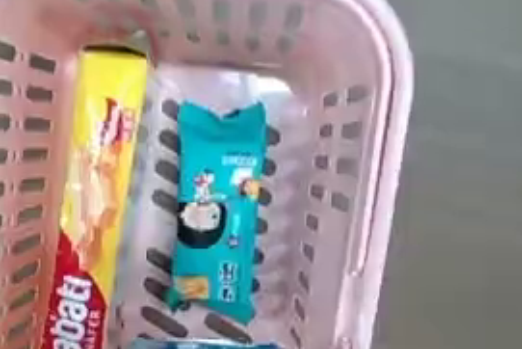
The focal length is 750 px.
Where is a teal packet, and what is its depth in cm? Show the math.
Location: (222, 145)
Edge pixels: (212, 307), (222, 117)
Size in pixels = sqrt((222 - 212)^2 + (307 - 117)^2) = 190 px
Actual size: about 11.0 cm
Depth = focal length * actual size / size in pixels = 750 * 11.0 / 190 = 43.4 cm
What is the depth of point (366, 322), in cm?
31.6
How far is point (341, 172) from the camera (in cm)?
35.4
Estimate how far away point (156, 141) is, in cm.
45.5
